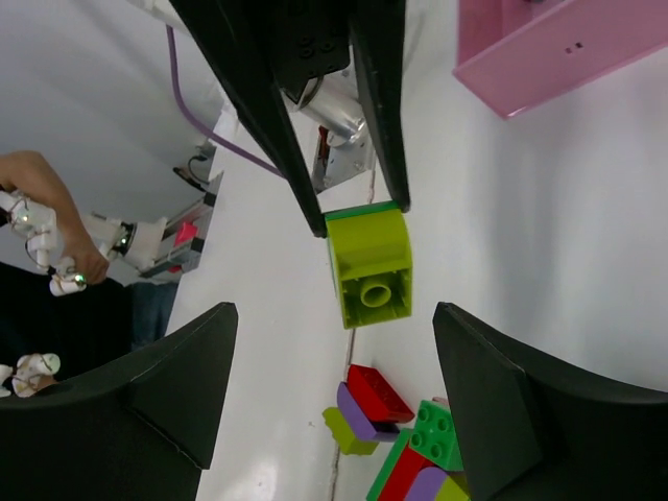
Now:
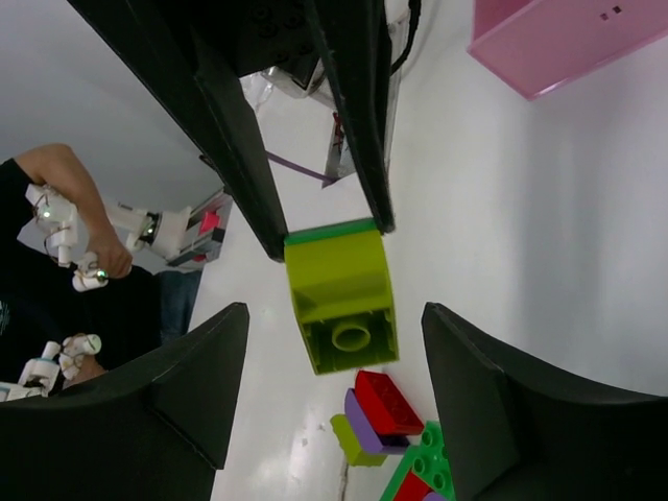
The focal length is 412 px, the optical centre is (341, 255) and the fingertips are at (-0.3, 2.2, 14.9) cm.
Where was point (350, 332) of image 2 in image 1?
[375, 290]
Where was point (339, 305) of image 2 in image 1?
[369, 267]
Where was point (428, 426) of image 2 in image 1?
[423, 405]
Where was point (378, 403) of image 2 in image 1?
[371, 393]
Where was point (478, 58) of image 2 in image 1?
[461, 81]
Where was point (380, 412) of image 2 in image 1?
[373, 401]
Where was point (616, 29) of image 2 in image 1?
[578, 61]
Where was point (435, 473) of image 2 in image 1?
[432, 444]
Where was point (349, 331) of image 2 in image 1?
[374, 289]
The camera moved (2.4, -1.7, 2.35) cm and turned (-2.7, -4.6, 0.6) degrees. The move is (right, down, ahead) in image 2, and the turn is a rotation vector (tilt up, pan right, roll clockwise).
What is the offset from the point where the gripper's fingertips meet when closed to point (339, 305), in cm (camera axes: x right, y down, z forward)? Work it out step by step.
Match in image 1: (369, 267)
Lens distortion: small
With the camera's turn undone = (369, 267) rotated by (2.7, 4.6, -0.6) degrees = (403, 247)
Parallax in x = 403 − 339 = 64 px
Pixels from centre = 403 − 341 = 62 px
Depth = (focal length × move right − pixels from centre × move ahead) ÷ parallax = (412 × 2.4 − 62 × 2.35) ÷ 64 = (988.8 − 145.7) ÷ 64 = 843.1 ÷ 64 = 13.2 cm
Right of the camera = (x − centre x) × depth ÷ focal length = (339 − 341) × 13.2 ÷ 412 = -0.1 cm
Down from the camera = (y − centre y) × depth ÷ focal length = (305 − 255) × 13.2 ÷ 412 = 1.6 cm
Offset = (right, down, depth) − fingertips = (-0.1, 1.6, 13.2) − (-0.3, 2.2, 14.9) = (0.2, -0.6, -1.7) cm
Between the fingers? maybe
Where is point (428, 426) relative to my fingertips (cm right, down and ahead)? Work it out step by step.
Match in image 1: (423, 405)
Lens distortion: small
With the camera's turn undone = (423, 405) rotated by (2.7, 4.6, -0.6) degrees = (458, 385)
Parallax in y = 385 − 426 = -41 px
Pixels from centre = 385 − 255 = 130 px
Depth = (focal length × move down − pixels from centre × move ahead) ÷ parallax = (412 × (-1.7) − 130 × 2.35) ÷ (-41) = (-700.4 − 305.5) ÷ (-41) = -1005.9 ÷ (-41) = 24.5 cm
Right of the camera = (x − centre x) × depth ÷ focal length = (428 − 341) × 24.5 ÷ 412 = 5.2 cm
Down from the camera = (y − centre y) × depth ÷ focal length = (426 − 255) × 24.5 ÷ 412 = 10.2 cm
Offset = (right, down, depth) − fingertips = (5.2, 10.2, 24.5) − (-0.3, 2.2, 14.9) = (5.5, 8.0, 9.6) cm
Between the fingers? no
